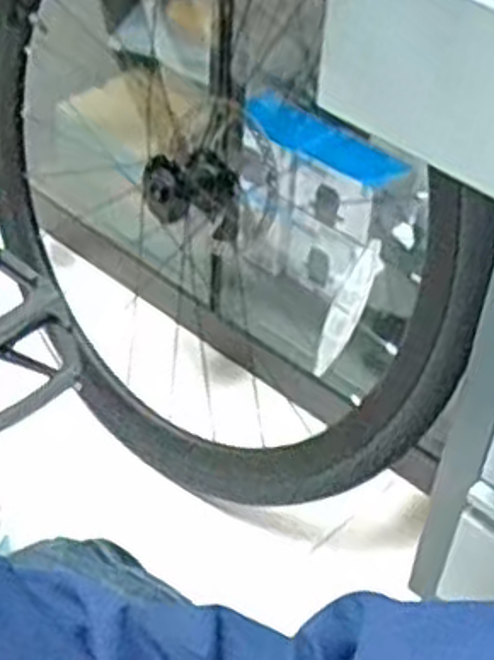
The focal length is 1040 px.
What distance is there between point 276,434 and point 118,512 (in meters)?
0.258

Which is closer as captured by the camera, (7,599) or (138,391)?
(7,599)

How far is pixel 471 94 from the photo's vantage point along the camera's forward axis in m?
0.400

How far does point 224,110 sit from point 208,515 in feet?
1.440

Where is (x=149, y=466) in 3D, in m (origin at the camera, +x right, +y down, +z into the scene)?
(-0.113, 0.158, 1.186)

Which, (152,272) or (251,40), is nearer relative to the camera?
(251,40)

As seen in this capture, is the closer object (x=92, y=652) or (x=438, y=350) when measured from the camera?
(x=92, y=652)

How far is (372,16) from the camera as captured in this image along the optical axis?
415 millimetres

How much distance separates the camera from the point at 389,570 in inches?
43.77

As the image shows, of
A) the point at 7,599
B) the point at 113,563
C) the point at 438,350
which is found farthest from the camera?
the point at 438,350

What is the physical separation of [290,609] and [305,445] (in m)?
0.229

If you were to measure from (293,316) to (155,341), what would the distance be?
0.184 metres

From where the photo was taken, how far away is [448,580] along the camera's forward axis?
0.961m

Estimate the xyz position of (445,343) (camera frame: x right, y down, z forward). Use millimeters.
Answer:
(173, 13, 909)

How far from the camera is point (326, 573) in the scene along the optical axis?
3.708ft

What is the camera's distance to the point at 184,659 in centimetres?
33.2

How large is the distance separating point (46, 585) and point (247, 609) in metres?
0.825

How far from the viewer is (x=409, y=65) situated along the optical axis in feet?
1.358

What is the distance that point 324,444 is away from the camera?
100.9 cm

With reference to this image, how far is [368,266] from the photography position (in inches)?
35.52

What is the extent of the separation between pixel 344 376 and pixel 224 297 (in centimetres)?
17.2

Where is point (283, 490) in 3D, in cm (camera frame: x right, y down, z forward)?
(3.8, 16.6, 106.1)

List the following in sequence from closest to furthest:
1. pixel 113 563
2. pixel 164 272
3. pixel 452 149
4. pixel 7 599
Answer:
pixel 7 599, pixel 452 149, pixel 113 563, pixel 164 272
